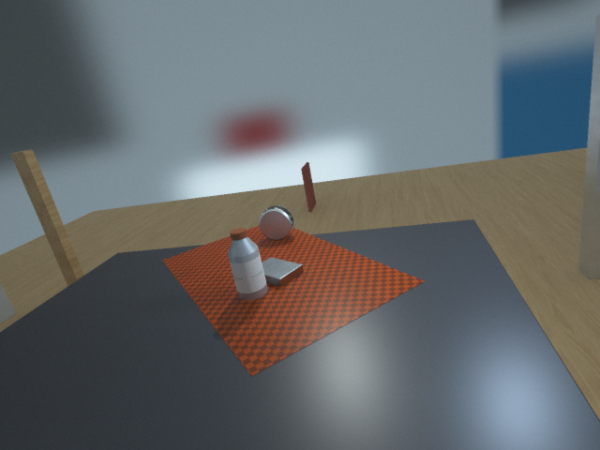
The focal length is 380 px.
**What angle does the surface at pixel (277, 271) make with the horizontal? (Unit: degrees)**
0

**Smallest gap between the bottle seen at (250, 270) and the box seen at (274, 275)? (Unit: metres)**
0.011

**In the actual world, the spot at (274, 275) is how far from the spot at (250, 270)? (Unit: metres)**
0.072

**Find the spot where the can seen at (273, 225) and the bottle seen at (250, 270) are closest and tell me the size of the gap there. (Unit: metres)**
0.225

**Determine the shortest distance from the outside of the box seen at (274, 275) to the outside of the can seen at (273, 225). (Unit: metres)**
0.135

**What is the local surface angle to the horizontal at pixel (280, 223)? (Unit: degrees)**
90

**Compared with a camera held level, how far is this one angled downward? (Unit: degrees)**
19

